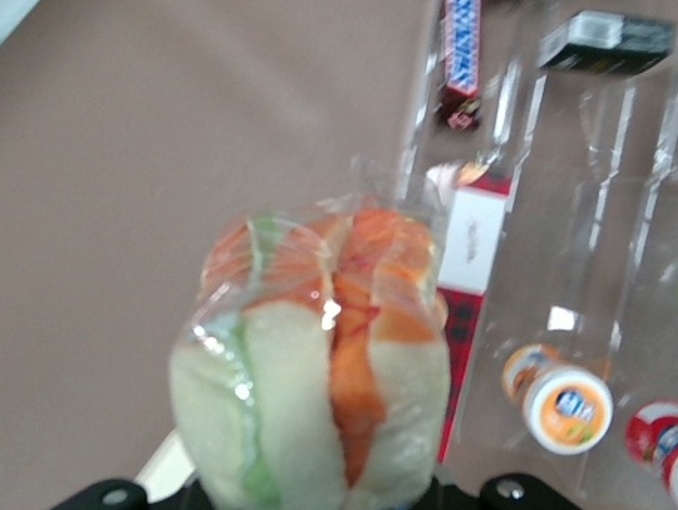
- For this image, determine the depth of the surface at 48,51.
- 53.6 centimetres.
- the depth at the surface at 252,354?
- 9.2 centimetres.
- Report the point-to-point distance between the surface at 219,351 and the sandwich @ 313,385.
- 1.6 centimetres.
- Which has the larger depth value, the surface at 601,120 or the sandwich @ 313,385?
- The surface at 601,120.
- Say whether the surface at 12,257 sits closer to the lens than the surface at 347,397 does. Write 1 for yes and 0 for no.
- 0
